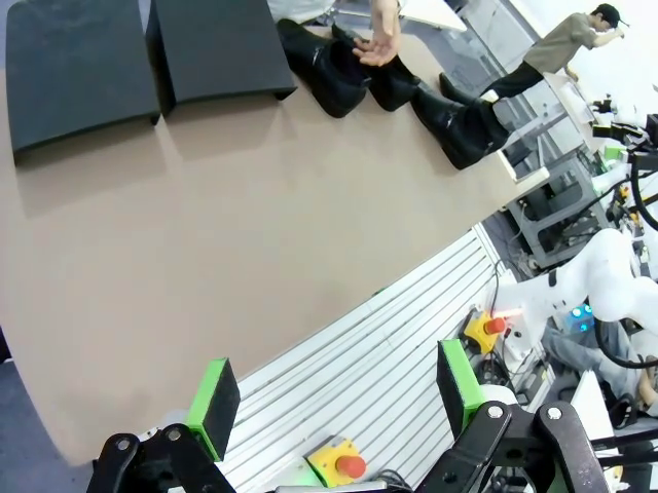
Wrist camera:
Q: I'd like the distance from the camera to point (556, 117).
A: About 2193mm from the camera.
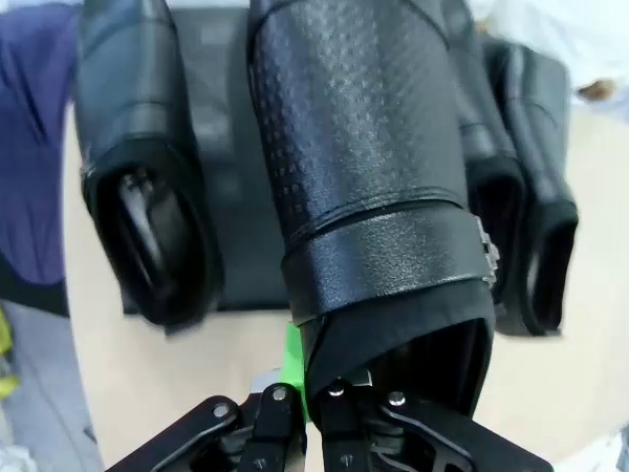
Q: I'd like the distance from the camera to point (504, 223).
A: About 269mm from the camera.
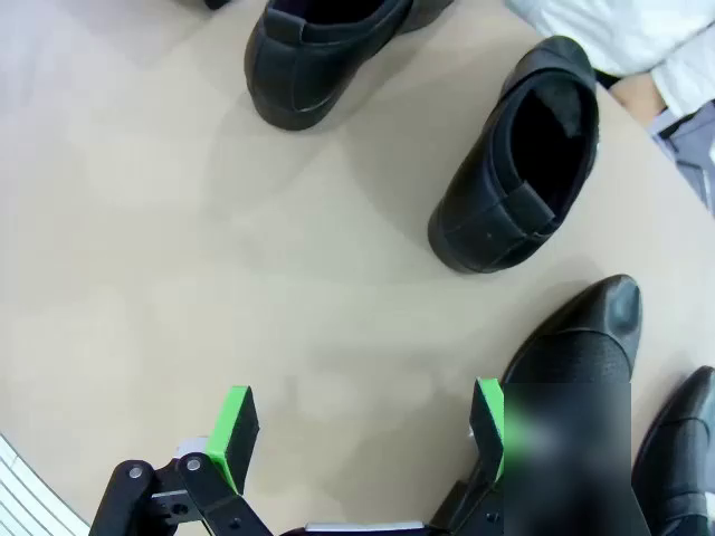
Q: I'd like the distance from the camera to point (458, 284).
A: About 280mm from the camera.
